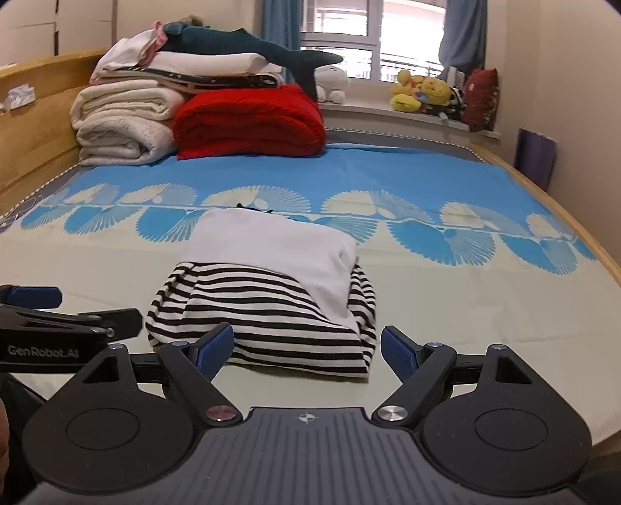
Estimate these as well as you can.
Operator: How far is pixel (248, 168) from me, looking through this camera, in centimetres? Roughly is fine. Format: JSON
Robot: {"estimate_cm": 91}
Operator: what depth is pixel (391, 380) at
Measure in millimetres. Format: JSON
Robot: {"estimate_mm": 314}
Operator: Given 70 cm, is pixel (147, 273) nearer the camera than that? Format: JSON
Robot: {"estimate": true}
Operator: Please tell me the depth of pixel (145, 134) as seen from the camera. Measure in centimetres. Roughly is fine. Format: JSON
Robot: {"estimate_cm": 92}
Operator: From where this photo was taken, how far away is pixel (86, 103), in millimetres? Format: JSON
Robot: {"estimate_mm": 897}
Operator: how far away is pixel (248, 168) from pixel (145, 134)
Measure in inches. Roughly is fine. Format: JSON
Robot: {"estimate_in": 18}
